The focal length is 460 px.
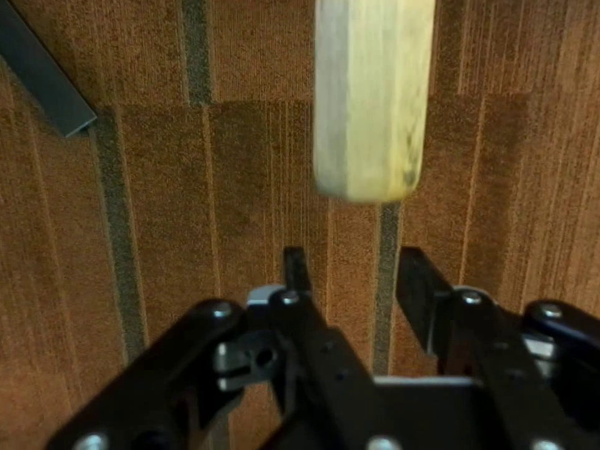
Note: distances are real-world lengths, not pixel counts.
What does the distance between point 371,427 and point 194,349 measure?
0.044 metres

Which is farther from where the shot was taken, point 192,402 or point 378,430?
point 192,402

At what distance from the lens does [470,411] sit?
9.0 cm

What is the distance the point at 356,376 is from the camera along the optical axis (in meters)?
0.089

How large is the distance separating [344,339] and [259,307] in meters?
0.034

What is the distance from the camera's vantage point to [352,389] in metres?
0.085

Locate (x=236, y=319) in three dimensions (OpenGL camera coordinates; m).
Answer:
(-0.016, -0.024, -0.117)

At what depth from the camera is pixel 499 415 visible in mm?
79

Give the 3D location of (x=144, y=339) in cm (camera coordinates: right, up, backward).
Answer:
(-10.1, -7.4, -29.0)

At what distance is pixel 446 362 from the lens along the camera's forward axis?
0.127 metres

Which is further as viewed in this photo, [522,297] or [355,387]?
[522,297]

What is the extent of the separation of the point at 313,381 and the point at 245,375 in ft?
0.121

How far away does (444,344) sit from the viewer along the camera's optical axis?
13.2 centimetres

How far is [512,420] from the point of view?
3.03 inches

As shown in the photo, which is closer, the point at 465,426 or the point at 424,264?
the point at 465,426

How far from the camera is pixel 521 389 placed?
87mm

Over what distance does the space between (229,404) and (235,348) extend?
0.68 inches

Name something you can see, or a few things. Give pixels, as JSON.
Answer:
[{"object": "handle", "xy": [370, 100]}]
